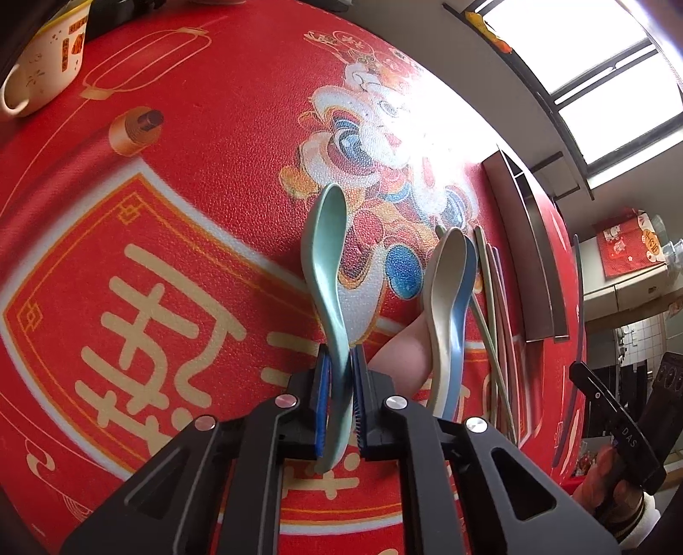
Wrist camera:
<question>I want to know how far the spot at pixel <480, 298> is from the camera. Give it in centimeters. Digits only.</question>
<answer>21.3</answer>
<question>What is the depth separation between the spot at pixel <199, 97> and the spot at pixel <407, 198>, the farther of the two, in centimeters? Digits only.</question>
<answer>6.7</answer>
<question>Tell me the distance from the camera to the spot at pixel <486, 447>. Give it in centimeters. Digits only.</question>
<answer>5.4</answer>
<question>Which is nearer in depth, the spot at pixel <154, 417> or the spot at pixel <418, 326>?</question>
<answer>spot at pixel <154, 417></answer>
